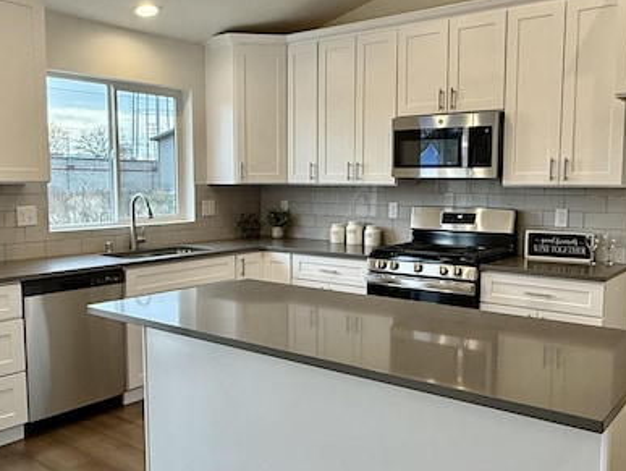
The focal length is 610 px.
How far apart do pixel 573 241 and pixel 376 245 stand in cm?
141

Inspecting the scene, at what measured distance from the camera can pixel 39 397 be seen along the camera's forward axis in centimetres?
332

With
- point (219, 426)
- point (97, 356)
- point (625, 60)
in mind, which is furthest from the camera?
point (97, 356)

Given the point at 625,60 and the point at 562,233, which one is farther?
the point at 562,233

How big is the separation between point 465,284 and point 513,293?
27 centimetres

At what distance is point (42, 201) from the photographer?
387 cm

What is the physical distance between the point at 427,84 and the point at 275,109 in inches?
49.3

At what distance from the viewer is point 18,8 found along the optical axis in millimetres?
3350

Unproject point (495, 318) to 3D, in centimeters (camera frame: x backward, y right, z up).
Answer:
(-214, 65, -29)

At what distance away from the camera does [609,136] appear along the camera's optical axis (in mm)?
3225

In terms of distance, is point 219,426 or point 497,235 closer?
point 219,426

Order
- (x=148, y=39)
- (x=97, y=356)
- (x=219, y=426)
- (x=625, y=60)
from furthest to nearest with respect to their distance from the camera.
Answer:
(x=148, y=39)
(x=97, y=356)
(x=625, y=60)
(x=219, y=426)

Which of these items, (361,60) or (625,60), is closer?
(625,60)

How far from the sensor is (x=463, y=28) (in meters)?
3.70

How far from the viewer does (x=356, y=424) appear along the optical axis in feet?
6.00

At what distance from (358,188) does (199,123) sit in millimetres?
1332

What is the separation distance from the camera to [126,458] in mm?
3047

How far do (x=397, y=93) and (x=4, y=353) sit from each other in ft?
9.11

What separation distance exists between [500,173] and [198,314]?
7.21ft

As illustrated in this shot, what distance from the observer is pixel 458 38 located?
3722 millimetres

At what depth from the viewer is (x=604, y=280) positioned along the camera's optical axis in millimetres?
3036

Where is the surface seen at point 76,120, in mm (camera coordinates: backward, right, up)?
(-4109, -1561, 761)

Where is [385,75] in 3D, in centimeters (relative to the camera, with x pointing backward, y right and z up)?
(-409, 49, 108)
